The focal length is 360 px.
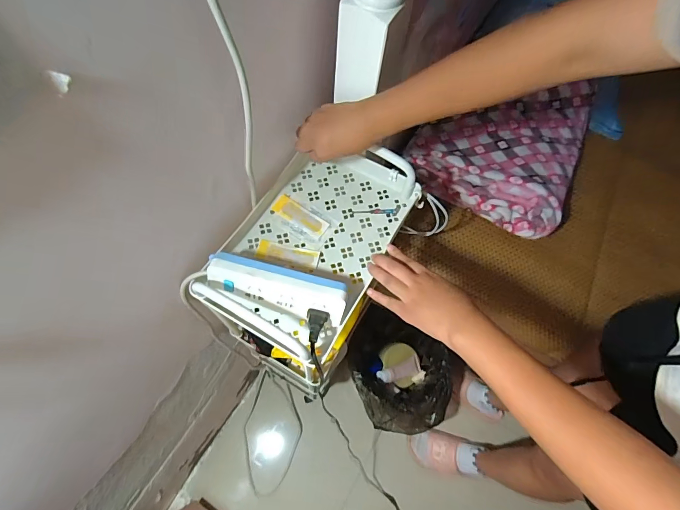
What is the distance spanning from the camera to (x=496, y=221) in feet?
2.540

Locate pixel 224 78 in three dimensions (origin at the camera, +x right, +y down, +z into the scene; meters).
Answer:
(-0.114, -0.174, 0.358)

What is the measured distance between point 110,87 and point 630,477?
1.498 feet

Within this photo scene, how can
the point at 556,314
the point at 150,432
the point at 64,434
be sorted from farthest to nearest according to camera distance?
1. the point at 556,314
2. the point at 150,432
3. the point at 64,434

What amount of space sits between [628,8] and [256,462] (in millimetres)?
2082

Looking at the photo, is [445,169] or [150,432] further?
[445,169]

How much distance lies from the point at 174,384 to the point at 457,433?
88.8 cm

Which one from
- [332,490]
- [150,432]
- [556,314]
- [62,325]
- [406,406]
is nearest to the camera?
[62,325]

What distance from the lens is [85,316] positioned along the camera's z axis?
14.28 inches

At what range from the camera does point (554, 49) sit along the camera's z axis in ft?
0.952

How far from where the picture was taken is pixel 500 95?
34.8cm

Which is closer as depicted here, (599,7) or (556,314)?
(599,7)

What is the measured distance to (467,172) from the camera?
0.738m

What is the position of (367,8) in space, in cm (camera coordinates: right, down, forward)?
(2.9, -26.2, 38.5)

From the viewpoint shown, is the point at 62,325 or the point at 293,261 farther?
the point at 293,261

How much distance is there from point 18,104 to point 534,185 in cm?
75.3

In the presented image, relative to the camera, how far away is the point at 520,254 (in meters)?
0.774

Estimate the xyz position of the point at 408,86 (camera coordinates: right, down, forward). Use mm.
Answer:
(74, -180, 388)

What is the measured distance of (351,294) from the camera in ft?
1.642

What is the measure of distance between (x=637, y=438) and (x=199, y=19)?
49.6 centimetres

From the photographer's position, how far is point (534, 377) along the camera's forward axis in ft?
1.061

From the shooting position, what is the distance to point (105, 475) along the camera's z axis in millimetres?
581

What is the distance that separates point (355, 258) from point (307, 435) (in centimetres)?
75.0
